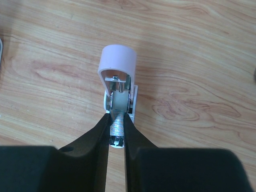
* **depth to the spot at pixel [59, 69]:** 17.1 cm.
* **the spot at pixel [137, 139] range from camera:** 8.9 cm.
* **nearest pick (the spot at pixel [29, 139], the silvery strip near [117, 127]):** The silvery strip near [117, 127].
